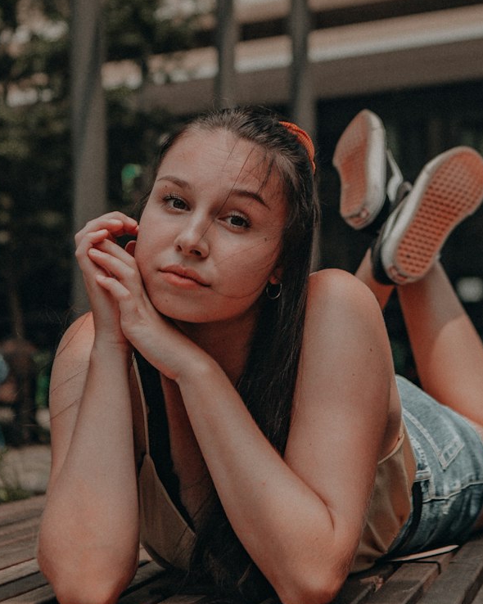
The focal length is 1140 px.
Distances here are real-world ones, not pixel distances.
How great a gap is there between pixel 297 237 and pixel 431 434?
94 cm

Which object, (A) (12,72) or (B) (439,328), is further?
(A) (12,72)

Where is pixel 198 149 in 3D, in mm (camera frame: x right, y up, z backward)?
(-75, 267, -1995)

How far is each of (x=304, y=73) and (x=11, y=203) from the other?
2697mm

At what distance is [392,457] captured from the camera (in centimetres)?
227

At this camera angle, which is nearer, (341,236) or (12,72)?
(12,72)

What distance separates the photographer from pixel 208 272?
6.27 feet

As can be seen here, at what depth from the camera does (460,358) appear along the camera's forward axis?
334 cm

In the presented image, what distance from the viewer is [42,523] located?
2011mm

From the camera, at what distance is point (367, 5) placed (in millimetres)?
12979

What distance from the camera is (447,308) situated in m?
3.39

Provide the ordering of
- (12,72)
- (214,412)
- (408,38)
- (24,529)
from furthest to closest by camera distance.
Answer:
(408,38)
(12,72)
(24,529)
(214,412)

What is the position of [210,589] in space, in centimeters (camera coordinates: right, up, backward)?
(-6, -52, -209)

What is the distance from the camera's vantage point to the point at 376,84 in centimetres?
1364

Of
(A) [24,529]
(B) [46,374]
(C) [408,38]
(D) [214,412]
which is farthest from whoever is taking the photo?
(C) [408,38]

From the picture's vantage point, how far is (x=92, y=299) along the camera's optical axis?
2023mm

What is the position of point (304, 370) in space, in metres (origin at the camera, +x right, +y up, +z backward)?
(0.11, -0.12, -1.99)

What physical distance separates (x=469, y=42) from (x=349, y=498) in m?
11.9

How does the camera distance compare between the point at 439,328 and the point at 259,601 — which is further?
the point at 439,328

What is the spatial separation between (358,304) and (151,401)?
1.39ft

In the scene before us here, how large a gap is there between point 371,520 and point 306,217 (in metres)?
0.63

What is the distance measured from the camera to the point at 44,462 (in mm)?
6735

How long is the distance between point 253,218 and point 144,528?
0.67 metres
